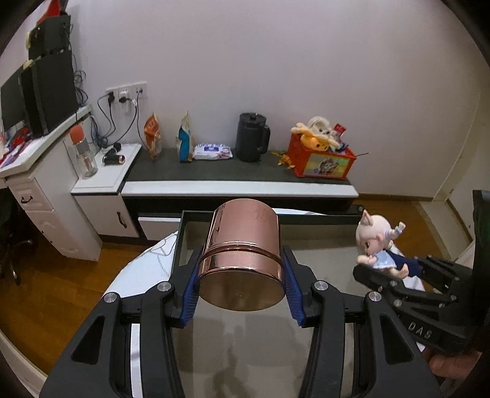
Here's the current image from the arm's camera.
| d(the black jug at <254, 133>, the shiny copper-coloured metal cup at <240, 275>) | 82 cm. |
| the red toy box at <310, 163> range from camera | 87 cm. |
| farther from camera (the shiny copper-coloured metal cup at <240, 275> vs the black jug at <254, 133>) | The black jug. |
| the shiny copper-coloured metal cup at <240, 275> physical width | 4 cm. |
